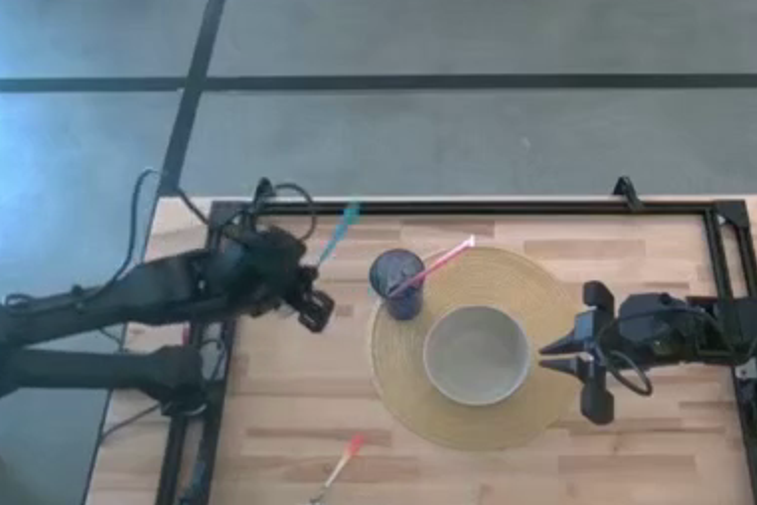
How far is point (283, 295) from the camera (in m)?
0.869
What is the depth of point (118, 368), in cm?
85.3
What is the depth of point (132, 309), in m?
0.714
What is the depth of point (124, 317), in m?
0.728
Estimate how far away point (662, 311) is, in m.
0.714
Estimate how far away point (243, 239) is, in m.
0.892
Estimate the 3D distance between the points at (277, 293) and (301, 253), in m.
0.063
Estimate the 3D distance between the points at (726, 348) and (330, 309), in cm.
50.4
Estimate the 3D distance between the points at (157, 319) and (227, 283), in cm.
8.7
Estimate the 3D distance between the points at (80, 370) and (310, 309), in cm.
30.0
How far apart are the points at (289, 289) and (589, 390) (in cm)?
42.7
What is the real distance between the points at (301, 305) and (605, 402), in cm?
42.5
